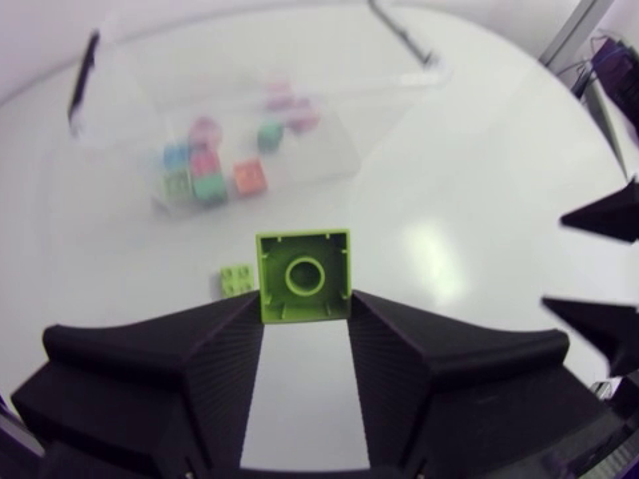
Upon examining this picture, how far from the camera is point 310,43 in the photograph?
299 mm

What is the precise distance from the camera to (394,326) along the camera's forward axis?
2.50 inches

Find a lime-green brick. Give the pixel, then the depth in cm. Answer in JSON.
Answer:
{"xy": [304, 276], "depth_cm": 10.9}

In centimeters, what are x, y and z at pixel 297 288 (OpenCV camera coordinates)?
(-0.8, 1.7, 10.5)

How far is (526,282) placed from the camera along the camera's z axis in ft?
1.110

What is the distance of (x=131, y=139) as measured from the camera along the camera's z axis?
13.9 cm

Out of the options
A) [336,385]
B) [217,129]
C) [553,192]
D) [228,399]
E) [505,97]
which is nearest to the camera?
[228,399]

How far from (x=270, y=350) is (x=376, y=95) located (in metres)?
0.239

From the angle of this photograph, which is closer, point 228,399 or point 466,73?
point 228,399

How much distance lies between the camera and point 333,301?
0.109 metres

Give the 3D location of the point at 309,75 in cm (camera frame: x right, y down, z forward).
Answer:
(-1.1, -21.1, 34.7)

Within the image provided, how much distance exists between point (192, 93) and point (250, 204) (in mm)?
153

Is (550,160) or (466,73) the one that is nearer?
(550,160)

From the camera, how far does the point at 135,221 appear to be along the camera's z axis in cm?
29.4

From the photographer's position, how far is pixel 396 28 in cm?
23.0

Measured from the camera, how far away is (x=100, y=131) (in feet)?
0.512

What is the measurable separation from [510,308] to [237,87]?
439mm

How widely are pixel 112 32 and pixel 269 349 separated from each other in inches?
13.48
